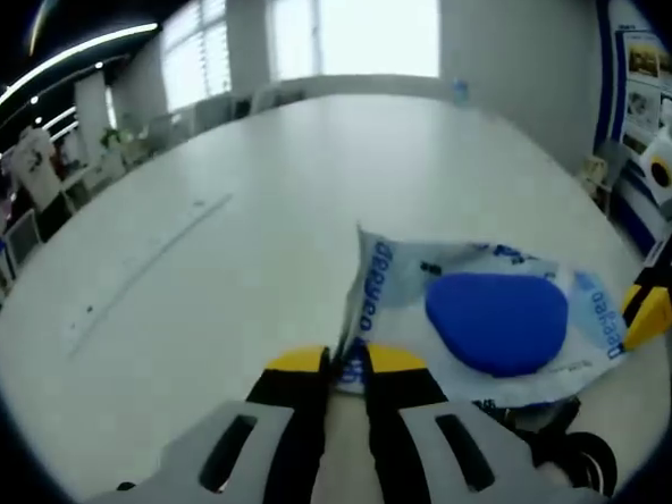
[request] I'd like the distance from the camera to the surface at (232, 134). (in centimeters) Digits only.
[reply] 62.8
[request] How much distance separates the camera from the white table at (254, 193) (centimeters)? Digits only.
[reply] 27.8
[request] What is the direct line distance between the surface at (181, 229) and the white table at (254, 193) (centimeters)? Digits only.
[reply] 10.1
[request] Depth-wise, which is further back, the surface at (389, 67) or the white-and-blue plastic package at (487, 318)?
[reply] surface at (389, 67)
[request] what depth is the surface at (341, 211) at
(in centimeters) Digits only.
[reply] 23.2
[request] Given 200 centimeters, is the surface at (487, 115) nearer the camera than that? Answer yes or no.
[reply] yes
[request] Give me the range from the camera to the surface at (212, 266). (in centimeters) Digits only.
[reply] 18.4
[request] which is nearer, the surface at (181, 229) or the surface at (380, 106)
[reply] surface at (181, 229)
